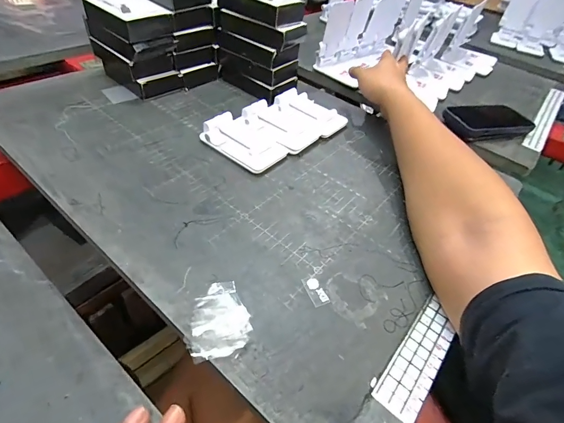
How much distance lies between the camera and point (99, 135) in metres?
0.426

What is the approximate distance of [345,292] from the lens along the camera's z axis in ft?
0.990

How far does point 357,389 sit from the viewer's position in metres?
0.244

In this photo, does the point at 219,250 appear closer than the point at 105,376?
No

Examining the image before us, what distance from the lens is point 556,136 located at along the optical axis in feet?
1.988

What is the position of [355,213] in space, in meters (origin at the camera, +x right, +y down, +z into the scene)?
(0.085, 0.002, 0.379)

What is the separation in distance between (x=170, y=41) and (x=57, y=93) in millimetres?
183

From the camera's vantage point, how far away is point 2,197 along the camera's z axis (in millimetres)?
488

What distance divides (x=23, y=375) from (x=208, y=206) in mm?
203

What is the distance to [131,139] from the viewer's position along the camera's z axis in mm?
428

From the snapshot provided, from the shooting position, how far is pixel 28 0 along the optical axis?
733 millimetres

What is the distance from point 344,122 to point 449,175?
21.1 cm

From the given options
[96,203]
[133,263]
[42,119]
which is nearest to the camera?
[133,263]

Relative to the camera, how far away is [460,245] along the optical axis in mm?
285

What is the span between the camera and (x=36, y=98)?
46.7 centimetres

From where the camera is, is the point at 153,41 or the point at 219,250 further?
the point at 153,41

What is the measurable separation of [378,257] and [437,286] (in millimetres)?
61

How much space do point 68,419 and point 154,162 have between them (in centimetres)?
27.1

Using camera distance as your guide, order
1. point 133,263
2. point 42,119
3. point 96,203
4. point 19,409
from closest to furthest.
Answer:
point 19,409
point 133,263
point 96,203
point 42,119

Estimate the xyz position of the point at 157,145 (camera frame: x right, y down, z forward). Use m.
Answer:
(-0.162, -0.085, 0.425)

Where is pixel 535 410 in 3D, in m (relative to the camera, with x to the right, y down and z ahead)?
(0.144, 0.113, 0.186)

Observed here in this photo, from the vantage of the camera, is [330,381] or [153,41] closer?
[330,381]

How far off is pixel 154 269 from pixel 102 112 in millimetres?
291
